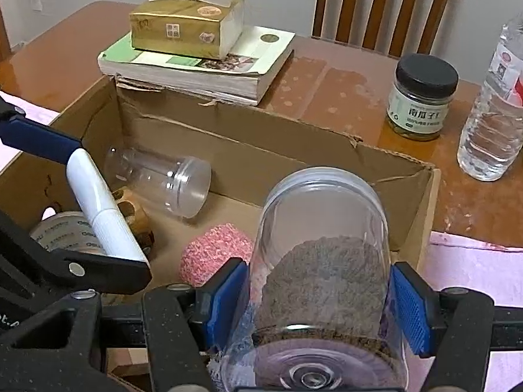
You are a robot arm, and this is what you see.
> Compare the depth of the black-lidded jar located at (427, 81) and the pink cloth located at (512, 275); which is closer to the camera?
the pink cloth
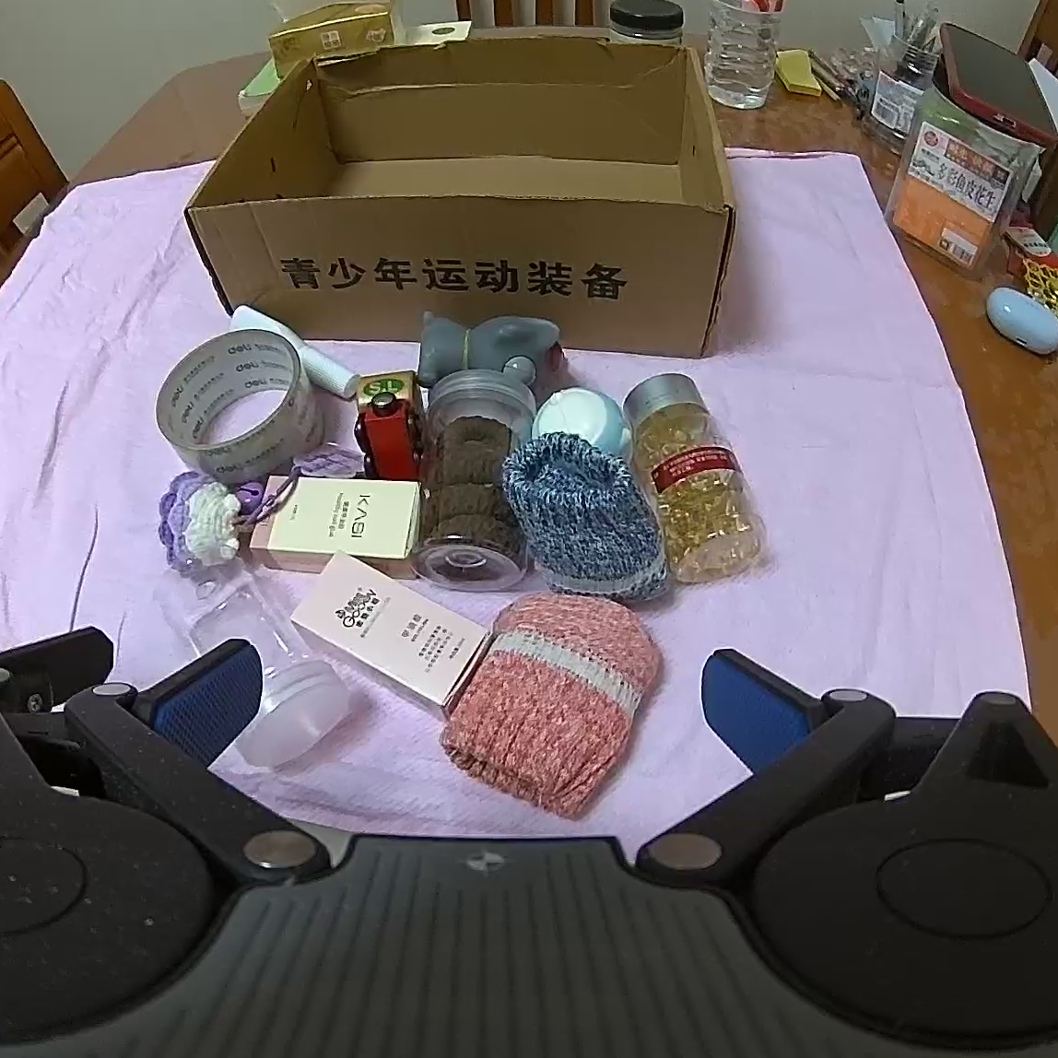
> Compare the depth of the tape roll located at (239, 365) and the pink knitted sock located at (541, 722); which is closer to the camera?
the pink knitted sock
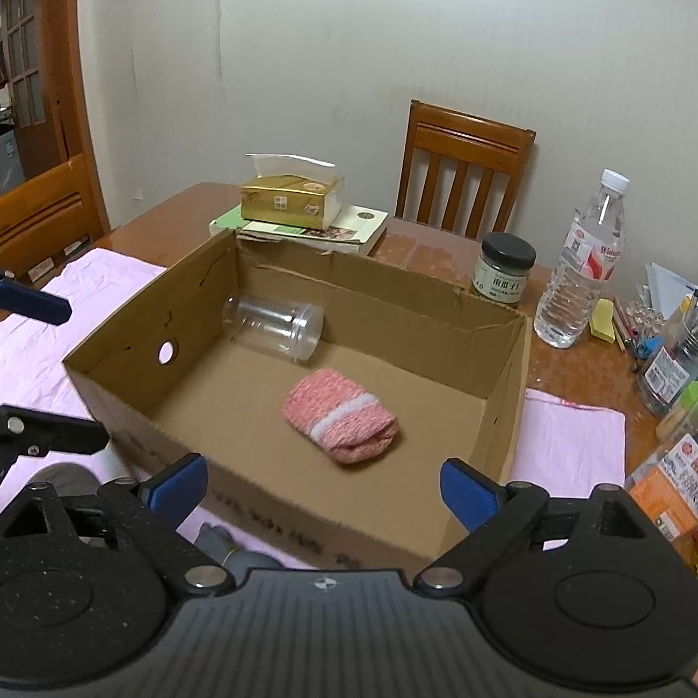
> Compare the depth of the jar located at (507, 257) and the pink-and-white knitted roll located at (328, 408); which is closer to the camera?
the pink-and-white knitted roll
